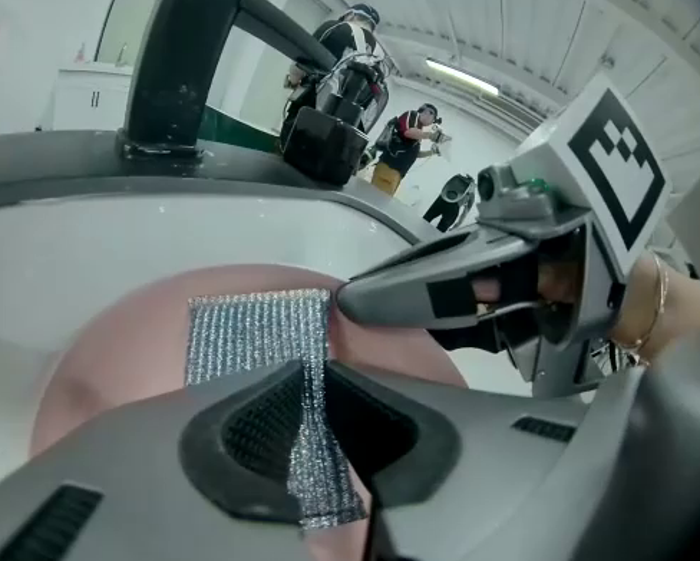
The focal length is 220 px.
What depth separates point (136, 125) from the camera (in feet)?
0.22

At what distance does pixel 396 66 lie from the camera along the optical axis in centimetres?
310.4

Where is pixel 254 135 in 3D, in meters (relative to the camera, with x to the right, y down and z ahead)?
(-0.974, -1.552, 1.855)

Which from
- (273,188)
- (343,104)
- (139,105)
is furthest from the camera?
(343,104)

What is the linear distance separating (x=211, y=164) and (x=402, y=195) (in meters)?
4.42

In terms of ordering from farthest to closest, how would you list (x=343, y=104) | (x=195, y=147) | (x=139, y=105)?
(x=343, y=104) > (x=195, y=147) > (x=139, y=105)

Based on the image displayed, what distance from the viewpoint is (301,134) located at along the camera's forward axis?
0.20 m

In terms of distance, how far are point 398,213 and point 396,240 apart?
0.224 ft

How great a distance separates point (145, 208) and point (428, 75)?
5070 millimetres

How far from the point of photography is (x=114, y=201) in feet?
0.21

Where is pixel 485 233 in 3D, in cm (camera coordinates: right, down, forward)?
(7.5, -2.4, 11.1)

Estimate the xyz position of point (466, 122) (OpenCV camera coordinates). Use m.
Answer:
(2.246, -2.764, 3.214)

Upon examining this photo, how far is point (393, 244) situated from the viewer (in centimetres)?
25.5

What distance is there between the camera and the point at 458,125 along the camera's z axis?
129.49 inches

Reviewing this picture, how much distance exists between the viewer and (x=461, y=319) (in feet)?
0.32

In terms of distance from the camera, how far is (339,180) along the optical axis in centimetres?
24.2

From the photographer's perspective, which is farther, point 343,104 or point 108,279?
point 343,104

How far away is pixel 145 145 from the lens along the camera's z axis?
76 mm

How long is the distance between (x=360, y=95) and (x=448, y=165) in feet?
14.16

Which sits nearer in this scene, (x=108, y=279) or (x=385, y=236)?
(x=108, y=279)

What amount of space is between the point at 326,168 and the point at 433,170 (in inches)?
170.66

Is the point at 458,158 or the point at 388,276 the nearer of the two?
the point at 388,276

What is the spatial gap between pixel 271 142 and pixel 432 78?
3.50m
